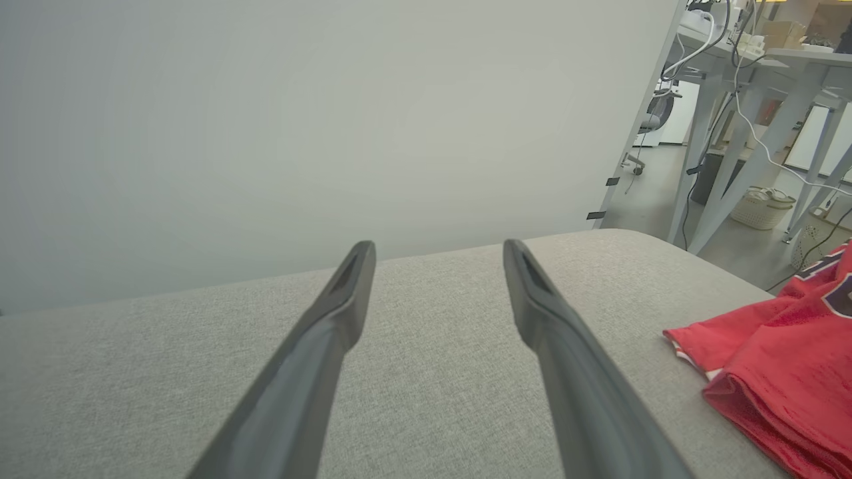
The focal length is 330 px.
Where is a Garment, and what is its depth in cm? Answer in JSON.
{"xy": [770, 350], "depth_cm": 24.3}
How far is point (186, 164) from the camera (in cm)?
44.9
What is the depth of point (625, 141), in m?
0.75
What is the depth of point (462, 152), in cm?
60.5
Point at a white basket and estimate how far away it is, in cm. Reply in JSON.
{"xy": [764, 205], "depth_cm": 176.1}
